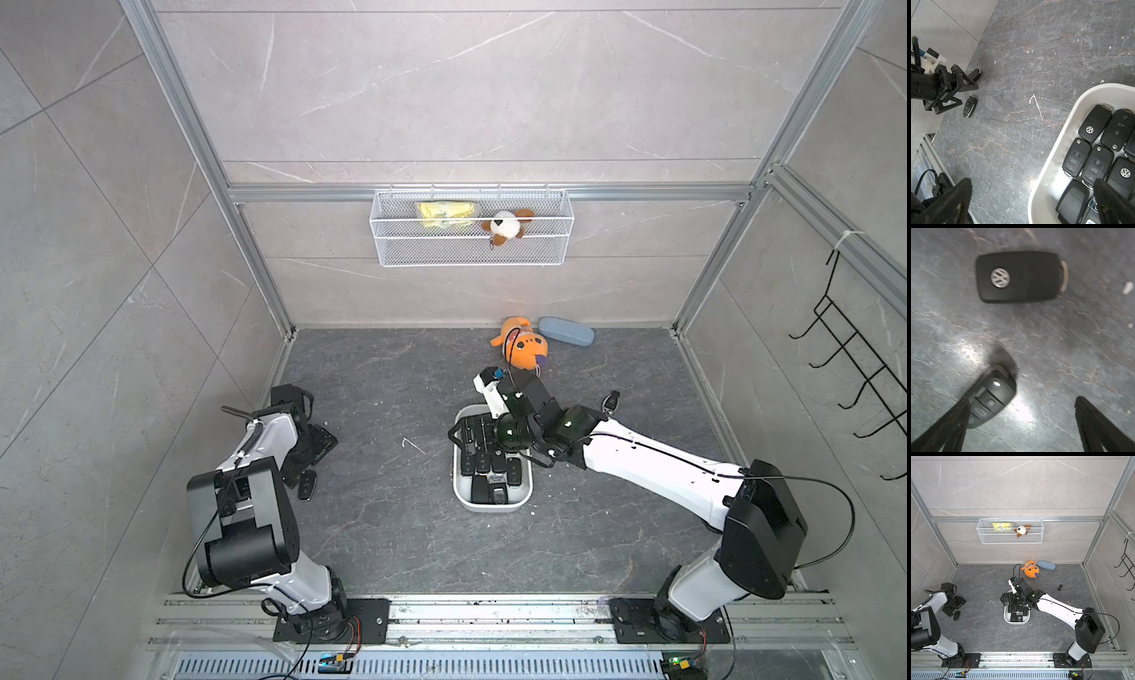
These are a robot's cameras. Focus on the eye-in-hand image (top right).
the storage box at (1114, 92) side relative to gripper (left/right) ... Right.
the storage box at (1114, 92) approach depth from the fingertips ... 12.1 cm.
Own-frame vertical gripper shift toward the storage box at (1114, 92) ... Up.
